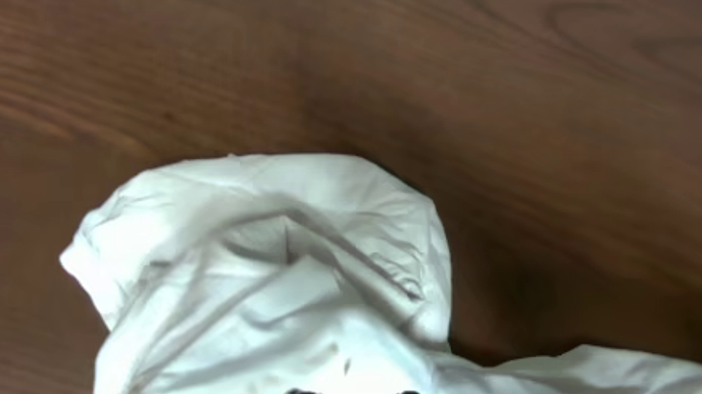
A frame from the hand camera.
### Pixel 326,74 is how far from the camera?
Maybe 43.6cm.

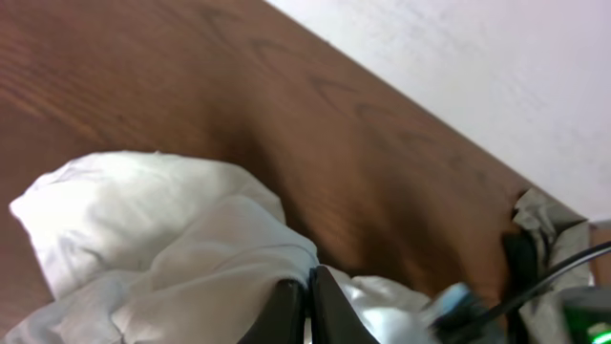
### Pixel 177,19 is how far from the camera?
Maybe 43.0cm.

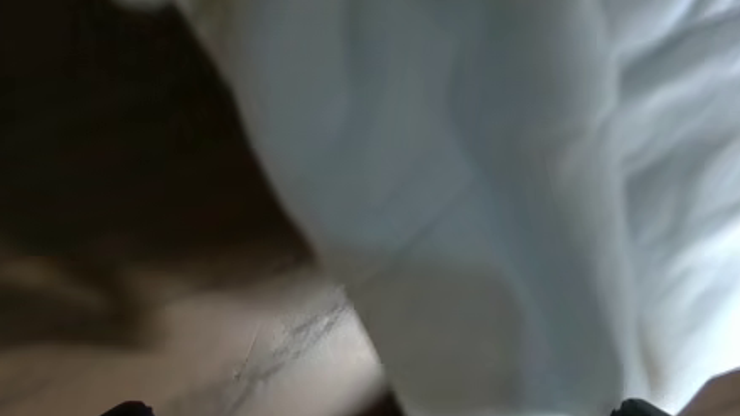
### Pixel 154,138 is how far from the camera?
Maybe 9.9cm.

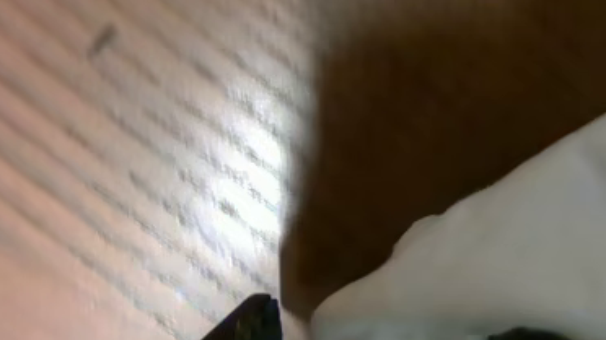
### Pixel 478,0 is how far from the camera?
Maybe 8.0cm.

